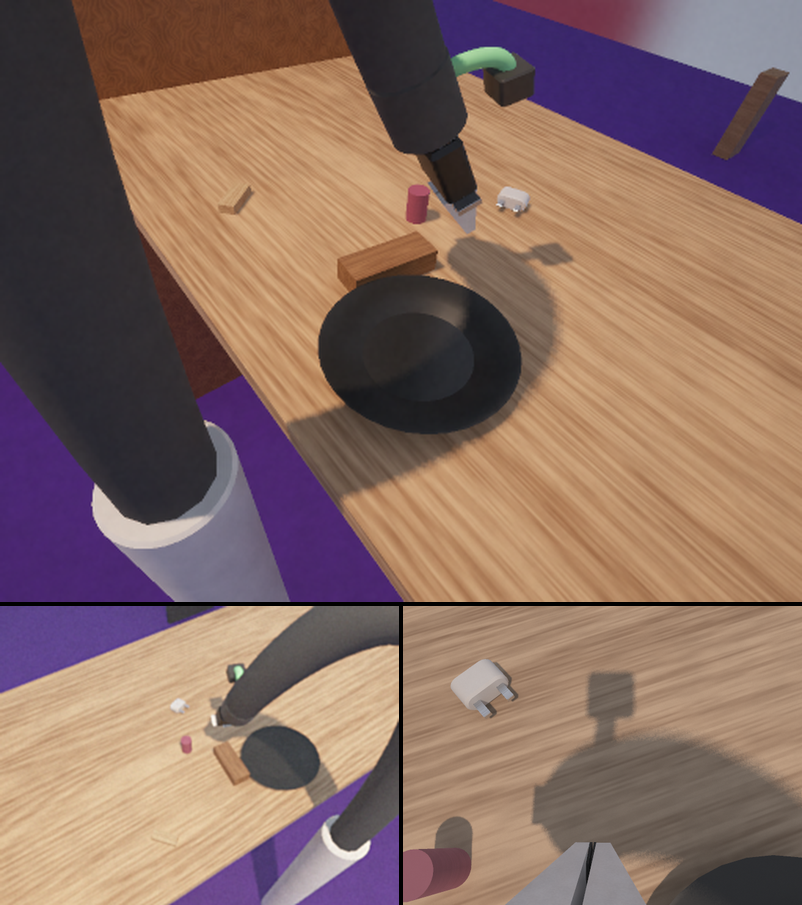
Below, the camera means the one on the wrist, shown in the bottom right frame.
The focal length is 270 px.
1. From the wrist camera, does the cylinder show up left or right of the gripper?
Left.
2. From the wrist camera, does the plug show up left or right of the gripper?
Left.
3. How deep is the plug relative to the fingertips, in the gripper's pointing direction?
8.4 cm.
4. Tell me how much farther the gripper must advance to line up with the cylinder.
0.7 cm.
